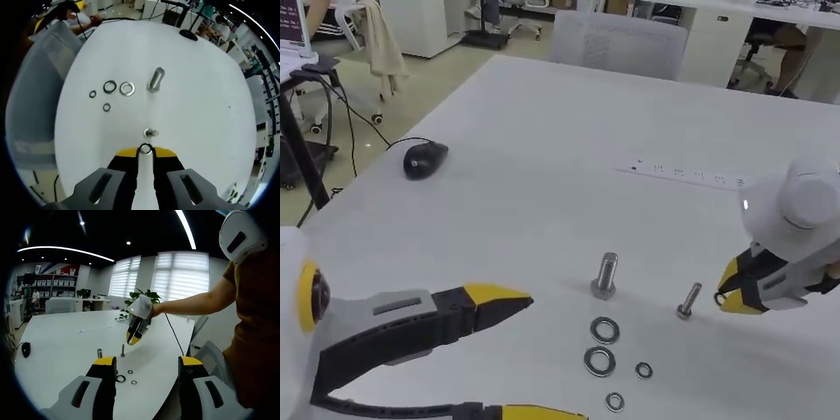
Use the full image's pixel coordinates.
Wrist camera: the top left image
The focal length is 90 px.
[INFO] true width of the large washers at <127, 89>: 4cm
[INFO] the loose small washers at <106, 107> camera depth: 19cm
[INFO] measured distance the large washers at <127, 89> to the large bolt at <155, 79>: 7cm
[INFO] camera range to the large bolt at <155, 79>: 17cm
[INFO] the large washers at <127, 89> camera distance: 21cm
